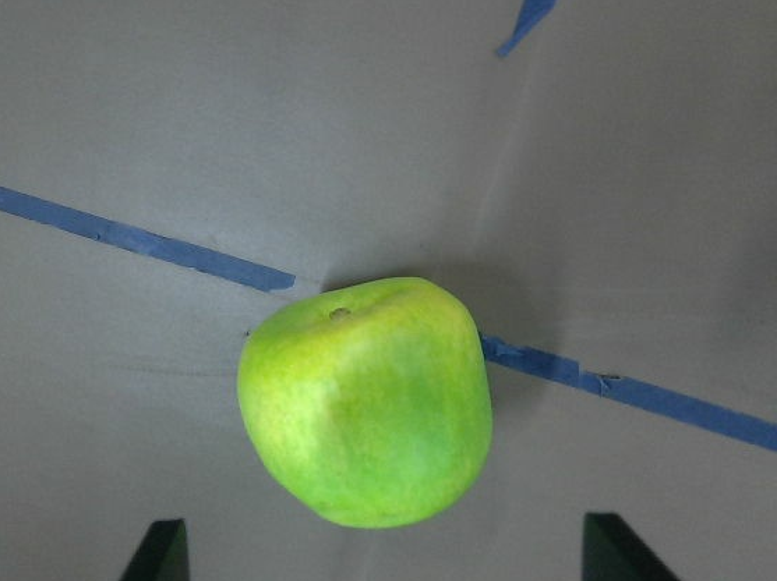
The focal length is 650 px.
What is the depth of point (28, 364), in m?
0.29
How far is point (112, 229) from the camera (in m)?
0.26
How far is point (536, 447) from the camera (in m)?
0.25
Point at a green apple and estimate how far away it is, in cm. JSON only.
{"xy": [366, 406], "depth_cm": 18.2}
